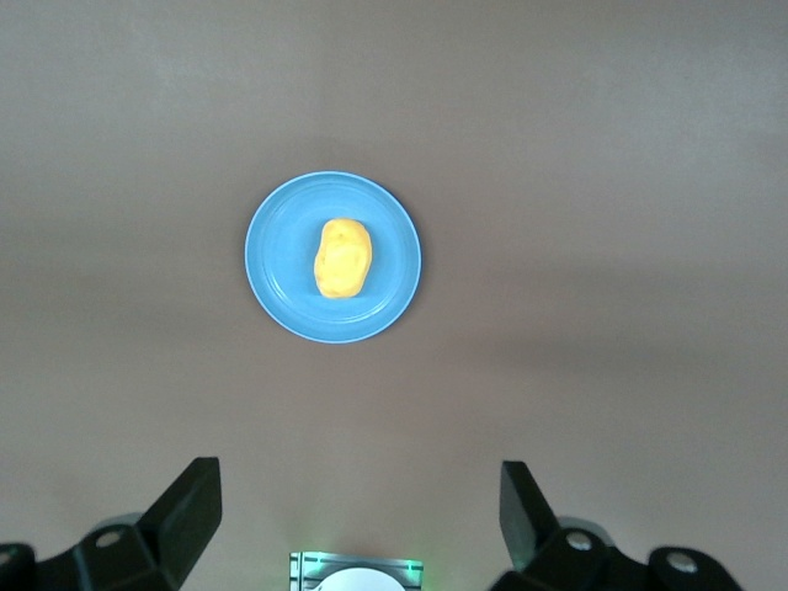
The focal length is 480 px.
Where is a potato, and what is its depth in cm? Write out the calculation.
Position in the image: (342, 259)
Opposite edges: (334, 297), (353, 221)
Span in the image = √((353 - 334)² + (297 - 221)²) = 78 px
Actual span ≈ 8.6 cm
Distance from the camera = focal length · actual span / span in the image = 480 · 8.6 / 78 = 52.9 cm
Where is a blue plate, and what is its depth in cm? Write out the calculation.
Position in the image: (283, 239)
Opposite edges: (245, 257), (420, 257)
Span in the image = 420 - 245 = 175 px
Actual span ≈ 19.9 cm
Distance from the camera = focal length · actual span / span in the image = 480 · 19.9 / 175 = 54.6 cm
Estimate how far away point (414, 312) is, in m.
0.577
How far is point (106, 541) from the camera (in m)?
0.101
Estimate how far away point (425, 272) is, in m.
0.563
